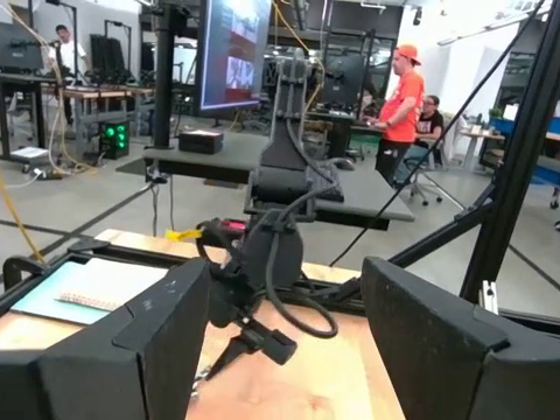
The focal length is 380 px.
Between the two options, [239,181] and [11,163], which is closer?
[239,181]

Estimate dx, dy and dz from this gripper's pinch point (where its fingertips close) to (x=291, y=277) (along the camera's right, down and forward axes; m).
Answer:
(0.009, 0.048, 0.276)

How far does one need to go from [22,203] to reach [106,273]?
3128 millimetres

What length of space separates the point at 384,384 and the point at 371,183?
35.15 inches

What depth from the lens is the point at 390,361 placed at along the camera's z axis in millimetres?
91

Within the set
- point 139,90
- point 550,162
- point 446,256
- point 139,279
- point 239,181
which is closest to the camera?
point 139,279

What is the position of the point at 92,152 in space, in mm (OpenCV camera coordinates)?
(-2435, -750, 4728)

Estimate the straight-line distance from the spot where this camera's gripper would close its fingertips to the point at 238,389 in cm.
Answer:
42.6

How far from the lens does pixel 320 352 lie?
1.867ft

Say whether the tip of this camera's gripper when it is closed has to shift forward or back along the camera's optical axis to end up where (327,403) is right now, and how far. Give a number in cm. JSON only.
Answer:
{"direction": "forward", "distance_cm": 37.1}

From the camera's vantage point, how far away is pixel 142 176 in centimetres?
432.3

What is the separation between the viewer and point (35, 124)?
4.305m

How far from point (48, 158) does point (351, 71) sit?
338.1cm

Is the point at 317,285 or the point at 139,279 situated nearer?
the point at 139,279

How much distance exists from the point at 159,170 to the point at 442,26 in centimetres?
558.7

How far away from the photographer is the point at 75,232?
2727mm

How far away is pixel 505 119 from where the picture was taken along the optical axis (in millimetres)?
5814

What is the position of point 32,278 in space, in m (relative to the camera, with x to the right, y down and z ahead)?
(-0.420, 0.116, 0.605)

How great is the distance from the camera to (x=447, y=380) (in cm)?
7.0

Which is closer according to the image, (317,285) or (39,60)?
(317,285)

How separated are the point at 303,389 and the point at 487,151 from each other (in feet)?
20.872

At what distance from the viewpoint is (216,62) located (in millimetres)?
1031

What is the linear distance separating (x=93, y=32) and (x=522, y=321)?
5.803 m

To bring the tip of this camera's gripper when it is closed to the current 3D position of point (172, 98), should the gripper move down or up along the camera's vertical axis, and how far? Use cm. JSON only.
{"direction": "up", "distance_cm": 35.4}

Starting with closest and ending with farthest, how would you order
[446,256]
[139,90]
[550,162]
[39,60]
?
[446,256]
[39,60]
[550,162]
[139,90]

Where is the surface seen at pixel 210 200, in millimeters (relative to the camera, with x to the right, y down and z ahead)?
(-671, -94, 3587)

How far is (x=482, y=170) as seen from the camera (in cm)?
599.8
